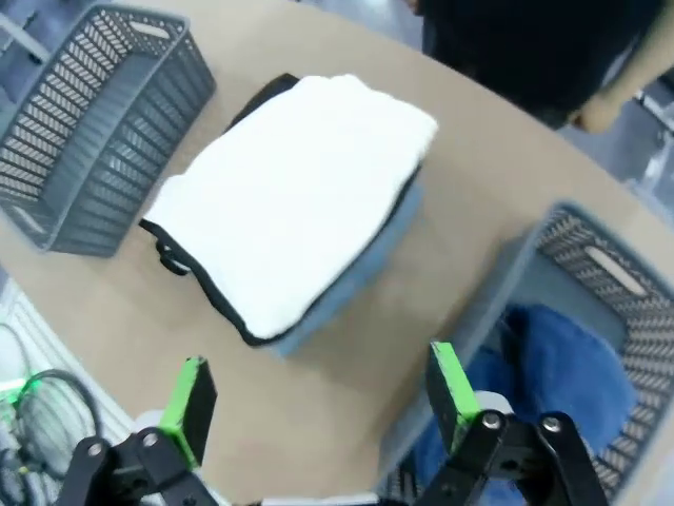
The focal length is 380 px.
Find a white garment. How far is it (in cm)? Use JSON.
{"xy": [281, 202], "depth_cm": 31.8}
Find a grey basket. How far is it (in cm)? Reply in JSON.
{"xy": [95, 132], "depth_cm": 46.8}
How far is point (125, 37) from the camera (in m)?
0.446
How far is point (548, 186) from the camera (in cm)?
40.6
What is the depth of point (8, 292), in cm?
61.0
